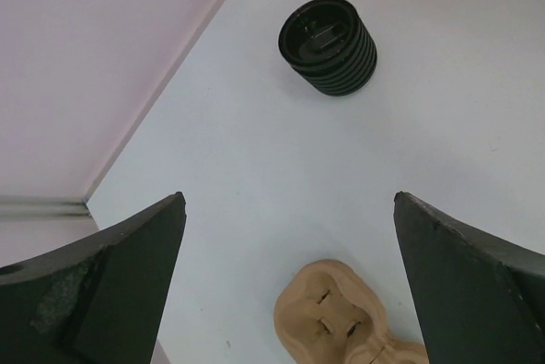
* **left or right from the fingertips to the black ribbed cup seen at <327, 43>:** right
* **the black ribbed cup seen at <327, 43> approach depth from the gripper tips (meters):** 0.265
